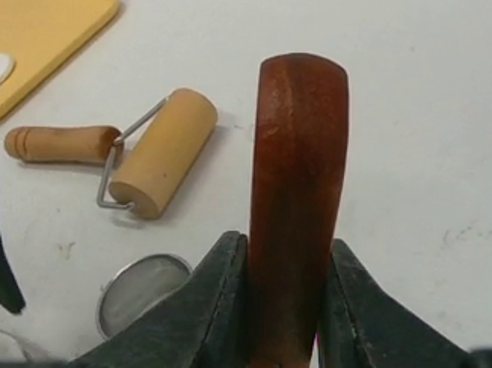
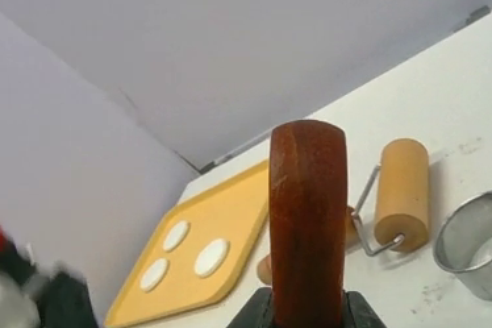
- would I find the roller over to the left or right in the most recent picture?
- right
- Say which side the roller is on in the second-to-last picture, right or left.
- left
